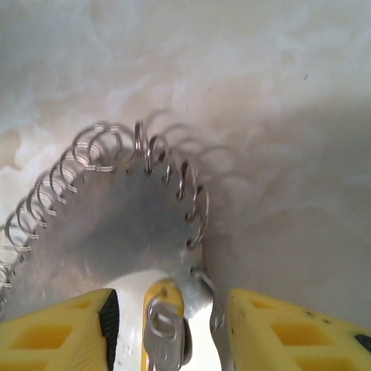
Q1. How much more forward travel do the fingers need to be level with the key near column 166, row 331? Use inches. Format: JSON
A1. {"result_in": 0.6}

